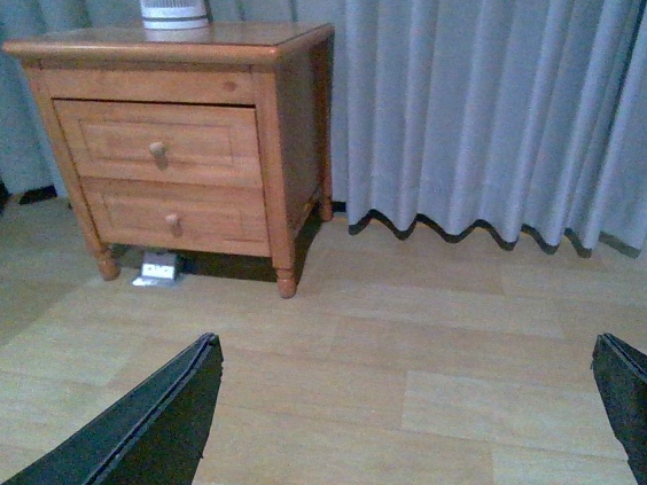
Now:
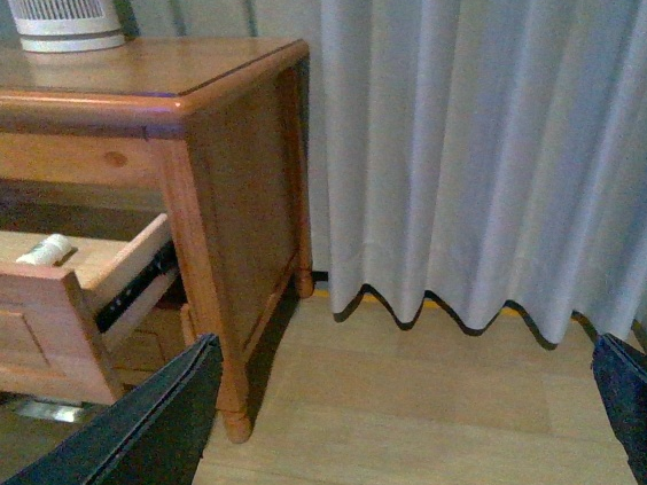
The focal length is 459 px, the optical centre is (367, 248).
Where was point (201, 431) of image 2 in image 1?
on the gripper
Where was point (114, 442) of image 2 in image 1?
on the gripper
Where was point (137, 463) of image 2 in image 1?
on the gripper
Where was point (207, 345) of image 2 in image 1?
on the gripper
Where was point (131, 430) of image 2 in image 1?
on the gripper
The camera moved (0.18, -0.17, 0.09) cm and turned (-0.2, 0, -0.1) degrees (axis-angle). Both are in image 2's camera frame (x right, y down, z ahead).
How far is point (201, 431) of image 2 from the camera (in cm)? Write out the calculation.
Same point in image 1: it moves with the camera, so can't triangulate
Depth by eye ≈ 9.0 cm
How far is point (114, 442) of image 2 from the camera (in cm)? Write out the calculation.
Same point in image 1: it moves with the camera, so can't triangulate
Depth by eye ≈ 6.8 cm
